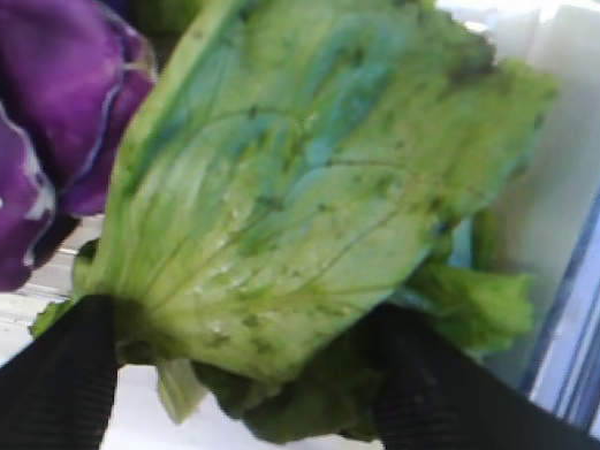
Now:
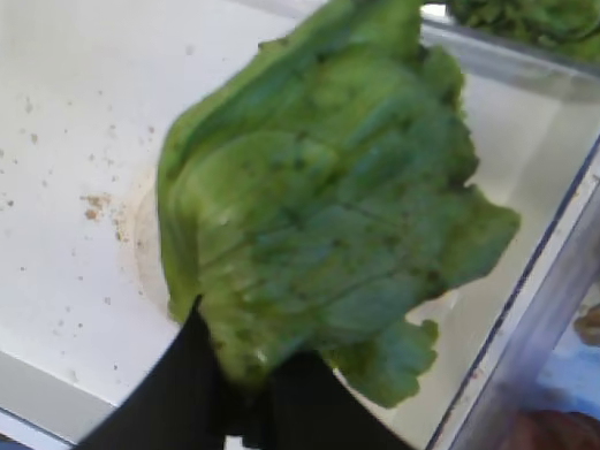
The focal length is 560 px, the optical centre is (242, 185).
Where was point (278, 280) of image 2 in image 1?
moved
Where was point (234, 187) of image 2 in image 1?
moved
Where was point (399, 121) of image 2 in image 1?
moved
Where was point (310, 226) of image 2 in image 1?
moved
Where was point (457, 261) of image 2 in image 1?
moved
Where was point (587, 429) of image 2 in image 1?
out of view
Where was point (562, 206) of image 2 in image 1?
out of view
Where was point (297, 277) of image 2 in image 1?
moved
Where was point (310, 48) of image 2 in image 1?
moved
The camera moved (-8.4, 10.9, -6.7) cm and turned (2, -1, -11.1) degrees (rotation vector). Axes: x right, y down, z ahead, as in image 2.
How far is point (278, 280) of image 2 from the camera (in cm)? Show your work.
Match in image 1: it moved, so can't triangulate
Depth by eye: about 9.1 cm
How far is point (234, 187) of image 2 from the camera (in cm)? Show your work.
Match in image 1: it moved, so can't triangulate
Depth by eye: about 9.3 cm
